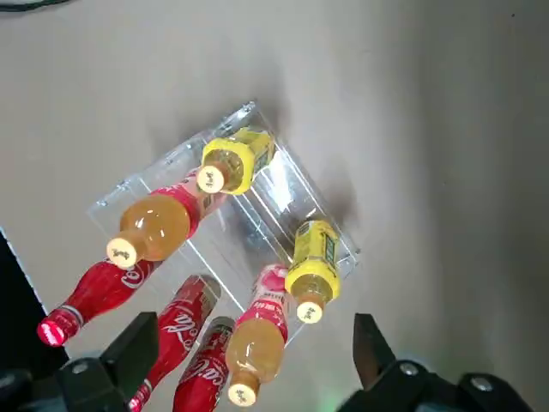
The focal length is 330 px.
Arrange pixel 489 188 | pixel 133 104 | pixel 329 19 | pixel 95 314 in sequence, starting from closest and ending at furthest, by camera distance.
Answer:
pixel 95 314 → pixel 329 19 → pixel 489 188 → pixel 133 104

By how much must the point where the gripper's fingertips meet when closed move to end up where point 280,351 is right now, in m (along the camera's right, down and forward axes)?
(0.014, 0.107, 0.215)

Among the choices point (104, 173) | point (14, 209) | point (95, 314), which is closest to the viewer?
point (95, 314)

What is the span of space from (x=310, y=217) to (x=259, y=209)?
0.090 meters

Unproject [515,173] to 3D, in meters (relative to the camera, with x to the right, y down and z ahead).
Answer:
(0.355, -0.055, 0.490)

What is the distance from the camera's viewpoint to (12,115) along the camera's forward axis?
596 mm

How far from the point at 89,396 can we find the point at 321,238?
429 millimetres

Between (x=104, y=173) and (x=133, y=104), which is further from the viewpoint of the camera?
(x=104, y=173)

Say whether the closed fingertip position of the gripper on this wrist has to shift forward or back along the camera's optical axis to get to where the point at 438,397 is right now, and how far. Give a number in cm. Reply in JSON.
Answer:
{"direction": "back", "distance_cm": 6.5}

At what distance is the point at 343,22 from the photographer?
18.22 inches

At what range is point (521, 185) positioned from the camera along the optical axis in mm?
494

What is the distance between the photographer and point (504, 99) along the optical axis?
46.1 cm

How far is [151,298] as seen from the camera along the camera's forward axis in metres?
0.683

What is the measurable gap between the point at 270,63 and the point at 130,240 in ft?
1.125

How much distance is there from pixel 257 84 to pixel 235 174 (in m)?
0.214

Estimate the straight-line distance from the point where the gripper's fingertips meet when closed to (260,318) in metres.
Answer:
0.248

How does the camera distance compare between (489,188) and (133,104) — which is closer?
(489,188)

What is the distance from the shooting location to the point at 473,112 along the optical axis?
0.473 meters

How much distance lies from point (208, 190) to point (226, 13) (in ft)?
0.996

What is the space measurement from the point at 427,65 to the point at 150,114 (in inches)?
17.07

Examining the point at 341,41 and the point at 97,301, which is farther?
the point at 341,41

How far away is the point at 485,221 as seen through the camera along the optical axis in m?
0.520

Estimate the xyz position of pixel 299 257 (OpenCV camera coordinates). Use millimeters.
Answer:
(32, 63, 455)

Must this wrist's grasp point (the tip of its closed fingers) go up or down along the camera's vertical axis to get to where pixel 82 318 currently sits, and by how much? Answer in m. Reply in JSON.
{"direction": "down", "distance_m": 0.046}

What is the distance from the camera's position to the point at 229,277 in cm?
63.3

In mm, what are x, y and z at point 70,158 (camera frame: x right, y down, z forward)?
(-376, -96, 606)

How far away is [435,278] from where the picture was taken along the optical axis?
0.565 metres
